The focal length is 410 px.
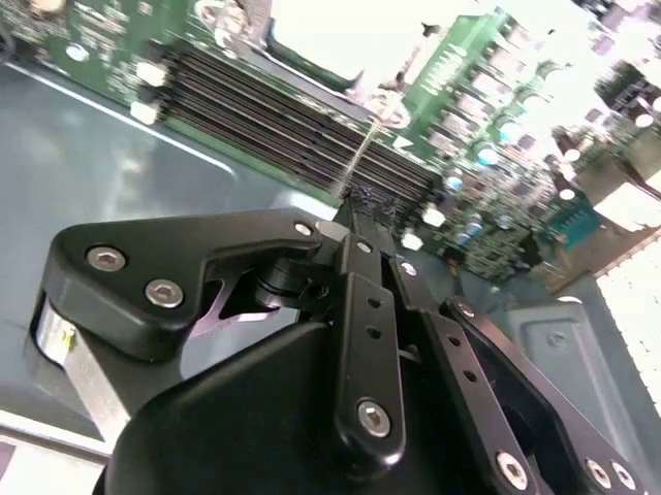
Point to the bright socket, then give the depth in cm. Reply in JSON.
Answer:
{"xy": [332, 36], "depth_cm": 16.4}

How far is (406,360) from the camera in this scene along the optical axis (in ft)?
0.30

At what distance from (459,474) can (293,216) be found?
7.5 cm

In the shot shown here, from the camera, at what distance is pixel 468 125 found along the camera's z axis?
0.615ft

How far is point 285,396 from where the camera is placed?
0.07m

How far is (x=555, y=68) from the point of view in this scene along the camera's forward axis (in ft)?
0.54

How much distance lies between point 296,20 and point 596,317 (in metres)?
0.18

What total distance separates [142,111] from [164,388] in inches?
6.25

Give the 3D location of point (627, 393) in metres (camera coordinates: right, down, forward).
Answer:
(0.117, 0.058, 0.159)

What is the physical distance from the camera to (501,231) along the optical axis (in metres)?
0.23

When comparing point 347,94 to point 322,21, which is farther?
point 347,94

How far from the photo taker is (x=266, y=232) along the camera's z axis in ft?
0.34

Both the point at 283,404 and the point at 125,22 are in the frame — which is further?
the point at 125,22

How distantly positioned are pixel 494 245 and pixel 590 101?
89 millimetres

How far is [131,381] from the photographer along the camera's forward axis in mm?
65

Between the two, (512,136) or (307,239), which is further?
(512,136)

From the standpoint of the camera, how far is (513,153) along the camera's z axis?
19.6cm

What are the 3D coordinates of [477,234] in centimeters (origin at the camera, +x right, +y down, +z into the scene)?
(8.3, -0.6, 22.9)

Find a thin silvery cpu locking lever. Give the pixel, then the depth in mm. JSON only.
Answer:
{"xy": [357, 157], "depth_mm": 207}
